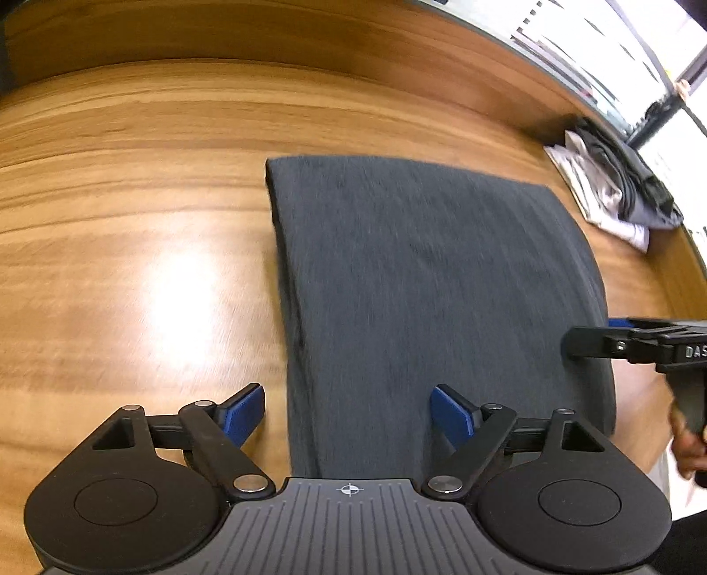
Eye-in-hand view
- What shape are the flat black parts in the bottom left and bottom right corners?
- They are rounded, almost like discs.
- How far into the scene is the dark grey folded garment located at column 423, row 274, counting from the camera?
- approx. 5.9 inches
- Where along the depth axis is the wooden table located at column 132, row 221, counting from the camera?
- approx. 7.5 inches
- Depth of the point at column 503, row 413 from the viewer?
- approx. 3.6 inches
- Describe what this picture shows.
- A black gripper with blue pads is in front of a dark grey folded cloth on a shiny wooden table, with another gripper held by a hand at the right and more folded cloth behind.
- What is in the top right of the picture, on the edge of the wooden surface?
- a small pile of folded cloth
